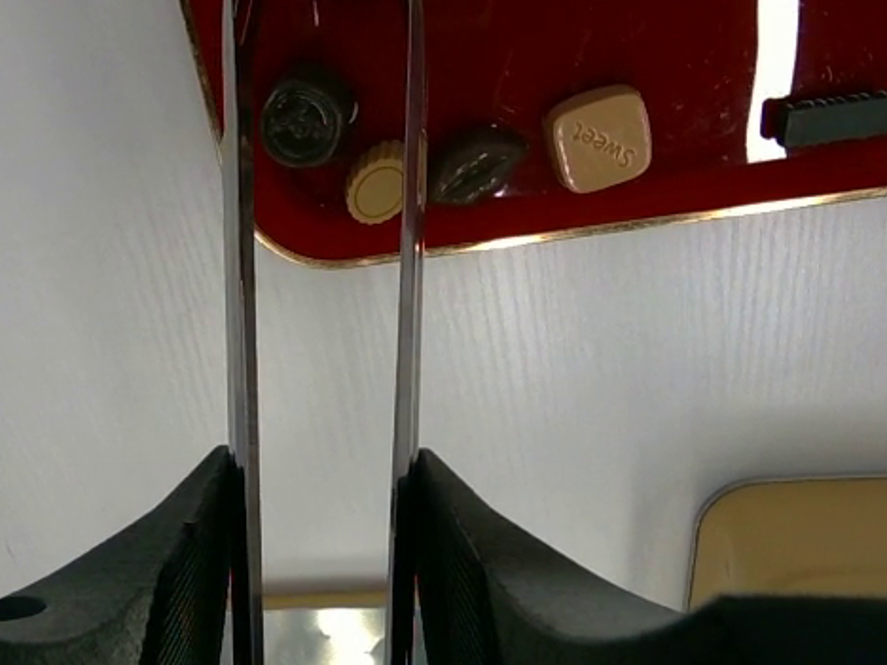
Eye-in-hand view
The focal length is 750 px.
How far does the red tray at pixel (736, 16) lie from the point of view of this shot? Answer in m. Roughly is fine. Return JSON.
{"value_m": 0.19}
